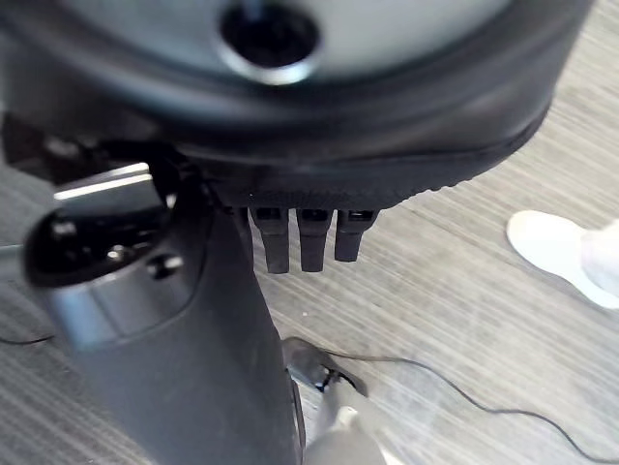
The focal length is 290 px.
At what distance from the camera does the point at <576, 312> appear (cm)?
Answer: 58.1 cm.
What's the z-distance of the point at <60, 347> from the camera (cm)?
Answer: 62.0 cm.
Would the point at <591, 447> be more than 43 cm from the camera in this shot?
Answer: Yes.
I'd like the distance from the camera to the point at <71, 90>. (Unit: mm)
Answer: 49 mm.
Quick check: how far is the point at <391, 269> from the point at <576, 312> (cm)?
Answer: 37.5 cm.
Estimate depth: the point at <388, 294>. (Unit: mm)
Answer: 603 mm.
